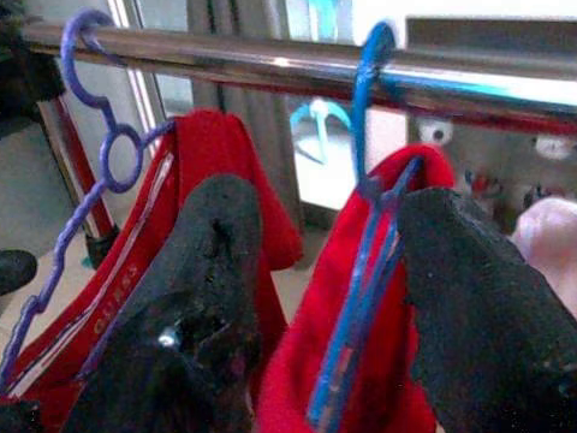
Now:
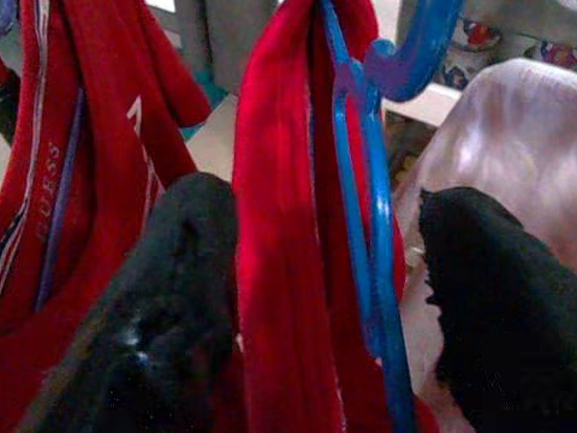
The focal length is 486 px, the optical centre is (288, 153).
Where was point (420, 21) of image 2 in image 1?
moved
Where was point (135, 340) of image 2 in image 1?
on the gripper
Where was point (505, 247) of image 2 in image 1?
on the gripper
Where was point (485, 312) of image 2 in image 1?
on the gripper
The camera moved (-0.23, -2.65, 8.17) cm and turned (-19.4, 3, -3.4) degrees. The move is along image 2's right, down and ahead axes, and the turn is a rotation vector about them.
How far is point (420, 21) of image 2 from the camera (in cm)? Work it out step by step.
In image 1: it moved, so can't triangulate
Estimated depth ≈ 7.6 cm
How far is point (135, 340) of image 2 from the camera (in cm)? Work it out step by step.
In image 1: it moves with the camera, so can't triangulate
Estimated depth ≈ 5.9 cm
